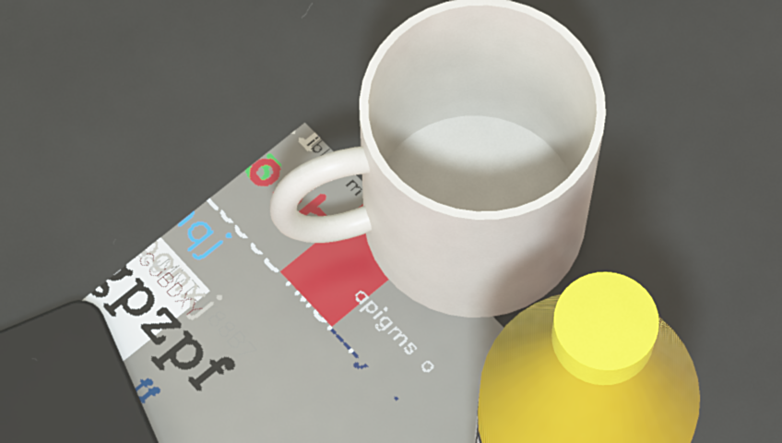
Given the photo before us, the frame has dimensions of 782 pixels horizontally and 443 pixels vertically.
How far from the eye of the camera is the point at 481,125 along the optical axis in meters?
0.933

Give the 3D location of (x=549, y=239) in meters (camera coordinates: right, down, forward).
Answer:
(0.057, 0.007, 0.853)

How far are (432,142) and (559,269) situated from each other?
7.7 cm

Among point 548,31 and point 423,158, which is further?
point 423,158

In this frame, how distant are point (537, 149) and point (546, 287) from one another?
0.060 metres

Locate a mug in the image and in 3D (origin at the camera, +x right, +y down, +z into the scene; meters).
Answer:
(467, 146), at (0.030, -0.030, 0.929)

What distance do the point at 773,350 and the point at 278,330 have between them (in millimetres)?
190

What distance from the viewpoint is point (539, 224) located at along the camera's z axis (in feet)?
2.733

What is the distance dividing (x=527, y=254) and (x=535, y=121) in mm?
84

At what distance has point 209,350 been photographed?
35.46 inches

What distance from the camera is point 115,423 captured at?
88.1 centimetres

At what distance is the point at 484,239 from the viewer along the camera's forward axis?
2.733 ft

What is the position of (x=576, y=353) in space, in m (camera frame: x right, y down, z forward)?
(0.053, 0.038, 0.671)

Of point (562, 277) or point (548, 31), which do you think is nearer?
point (548, 31)

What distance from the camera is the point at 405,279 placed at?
89.5cm

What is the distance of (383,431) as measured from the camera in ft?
2.912

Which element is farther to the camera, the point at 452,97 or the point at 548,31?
the point at 452,97

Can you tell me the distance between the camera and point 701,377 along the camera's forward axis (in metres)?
0.896
